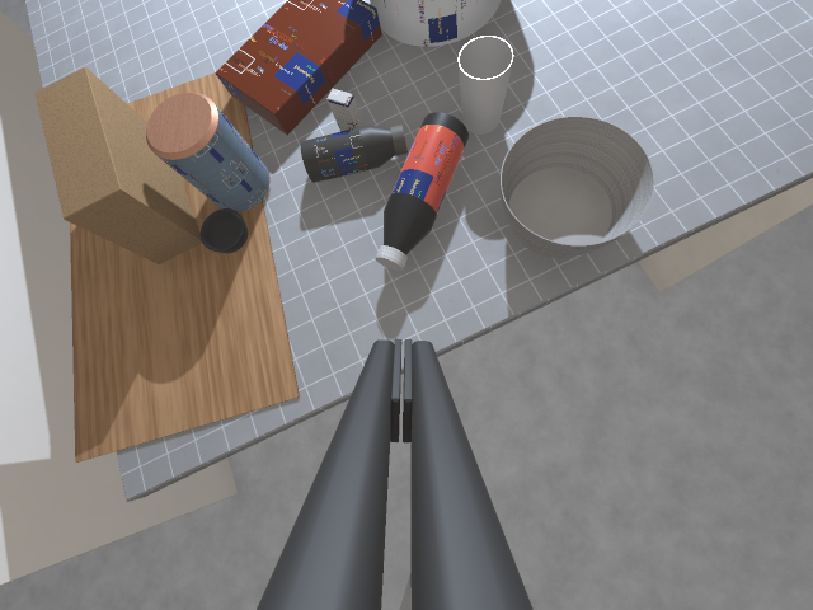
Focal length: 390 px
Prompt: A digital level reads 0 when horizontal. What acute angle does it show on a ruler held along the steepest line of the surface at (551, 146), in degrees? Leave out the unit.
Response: 77

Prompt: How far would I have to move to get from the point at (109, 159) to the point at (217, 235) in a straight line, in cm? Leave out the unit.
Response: 12

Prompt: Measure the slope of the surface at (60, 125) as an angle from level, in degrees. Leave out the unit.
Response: 0

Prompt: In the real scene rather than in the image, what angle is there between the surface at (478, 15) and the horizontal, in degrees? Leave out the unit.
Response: 88

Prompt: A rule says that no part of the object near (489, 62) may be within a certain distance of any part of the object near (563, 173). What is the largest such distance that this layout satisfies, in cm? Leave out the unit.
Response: 5

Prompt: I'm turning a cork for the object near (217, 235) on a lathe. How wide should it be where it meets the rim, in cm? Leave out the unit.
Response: 5

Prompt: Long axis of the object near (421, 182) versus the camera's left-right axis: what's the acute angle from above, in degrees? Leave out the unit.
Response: 68

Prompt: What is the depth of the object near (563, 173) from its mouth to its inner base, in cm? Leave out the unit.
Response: 6

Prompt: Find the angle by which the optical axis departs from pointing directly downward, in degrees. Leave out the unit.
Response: 17

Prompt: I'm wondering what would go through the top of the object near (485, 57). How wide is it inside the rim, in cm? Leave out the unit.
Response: 5

